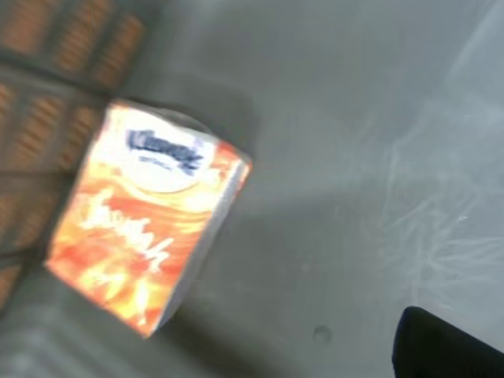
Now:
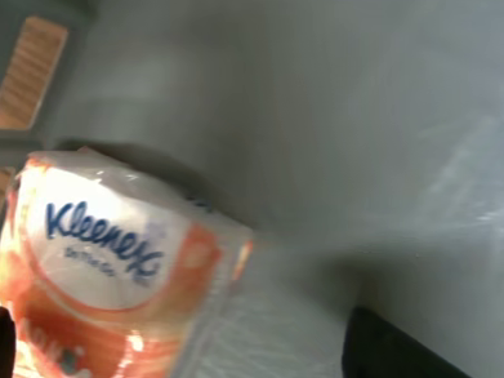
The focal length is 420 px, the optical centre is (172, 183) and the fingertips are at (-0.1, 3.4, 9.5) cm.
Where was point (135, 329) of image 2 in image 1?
[183, 203]
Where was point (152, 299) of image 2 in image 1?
[196, 184]
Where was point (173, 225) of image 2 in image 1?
[209, 140]
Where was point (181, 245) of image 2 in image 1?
[214, 151]
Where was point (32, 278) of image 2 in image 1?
[114, 176]
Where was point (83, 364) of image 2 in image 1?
[148, 229]
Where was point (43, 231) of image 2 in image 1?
[124, 146]
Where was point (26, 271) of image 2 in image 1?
[110, 172]
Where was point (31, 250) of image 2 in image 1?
[115, 158]
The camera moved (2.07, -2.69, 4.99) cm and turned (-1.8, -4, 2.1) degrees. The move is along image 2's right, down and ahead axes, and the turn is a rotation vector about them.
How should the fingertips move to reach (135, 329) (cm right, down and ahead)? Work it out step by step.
Match in image 1: (183, 203)
Lens distortion: small
With the camera's turn undone = (183, 203) rotated by (1.8, 4, -2.1) degrees = (213, 189)
Shift in y = 189 - 329 = -140 px
Pixels from centre = 189 - 183 = 6 px
Depth = (focal length × move down - pixels from centre × move ahead) / shift = (420 × (-2.69) - 6 × 4.99) / (-140) = (-1129.8 - 29.94) / (-140) = -1159.74 / (-140) = 8.3 cm
Right of the camera = (x - centre x) × depth / focal length = (135 - 172) × 8.3 / 420 = -0.7 cm
Down from the camera = (y - centre y) × depth / focal length = (329 - 183) × 8.3 / 420 = 2.9 cm
Offset = (right, down, depth) - fingertips = (-0.7, 2.9, 8.3) - (-0.1, 3.4, 9.5) = (-0.6, -0.5, -1.2) cm
Between the fingers? yes
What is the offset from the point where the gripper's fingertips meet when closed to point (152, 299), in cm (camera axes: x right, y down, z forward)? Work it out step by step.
Match in image 1: (196, 184)
Lens distortion: small
With the camera's turn undone = (196, 184) rotated by (1.8, 4, -2.1) degrees = (225, 169)
Shift in y = 169 - 299 = -130 px
Pixels from centre = 169 - 183 = -14 px
Depth = (focal length × move down - pixels from centre × move ahead) / shift = (420 × (-2.69) - (-14) × 4.99) / (-130) = (-1129.8 - (-69.86)) / (-130) = -1059.94 / (-130) = 8.2 cm
Right of the camera = (x - centre x) × depth / focal length = (152 - 172) × 8.2 / 420 = -0.4 cm
Down from the camera = (y - centre y) × depth / focal length = (299 - 183) × 8.2 / 420 = 2.3 cm
Offset = (right, down, depth) - fingertips = (-0.4, 2.3, 8.2) - (-0.1, 3.4, 9.5) = (-0.3, -1.1, -1.3) cm
Between the fingers? maybe
